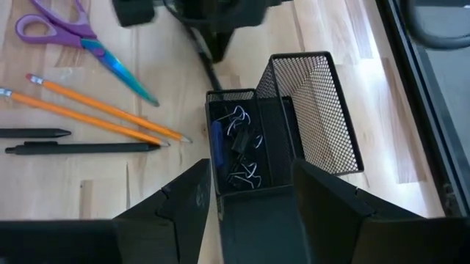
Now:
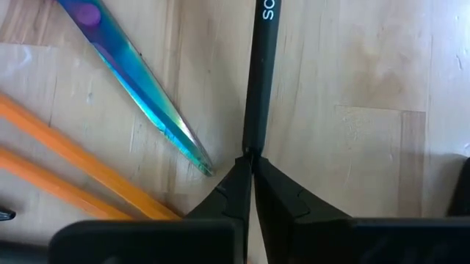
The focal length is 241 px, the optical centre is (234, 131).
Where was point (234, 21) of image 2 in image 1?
[159, 50]
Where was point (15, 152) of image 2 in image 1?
[68, 109]
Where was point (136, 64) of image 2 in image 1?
[121, 68]
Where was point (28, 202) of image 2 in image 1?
[75, 129]
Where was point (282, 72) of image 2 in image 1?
[181, 66]
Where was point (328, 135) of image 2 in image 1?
[202, 86]
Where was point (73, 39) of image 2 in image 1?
[91, 63]
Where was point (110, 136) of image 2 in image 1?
[111, 97]
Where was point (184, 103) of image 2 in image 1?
[143, 81]
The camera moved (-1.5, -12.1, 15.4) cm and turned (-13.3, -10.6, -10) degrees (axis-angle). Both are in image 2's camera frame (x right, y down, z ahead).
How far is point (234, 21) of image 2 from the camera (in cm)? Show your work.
Same point in image 1: (159, 50)
Lens distortion: small
With the camera's turn undone = (159, 50) rotated by (13.3, 10.6, 10) degrees = (221, -24)
Shift in y = -24 - 21 = -45 px
Pixels from centre = -24 - 131 = -155 px
Depth = (focal length · move down - pixels from centre · move ahead) / shift = (241 · (-12.1) - (-155) · 15.4) / (-45) = (-2916.1 - (-2387)) / (-45) = -529.1 / (-45) = 11.8 cm
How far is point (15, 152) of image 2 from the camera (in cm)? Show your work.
Same point in image 1: (68, 109)
Lens distortion: small
With the camera's turn undone = (68, 109) rotated by (13.3, 10.6, 10) degrees = (130, 31)
Shift in y = 31 - 152 = -121 px
Pixels from centre = 31 - 131 = -100 px
Depth = (focal length · move down - pixels from centre · move ahead) / shift = (241 · (-12.1) - (-100) · 15.4) / (-121) = (-2916.1 - (-1540)) / (-121) = -1376.1 / (-121) = 11.4 cm
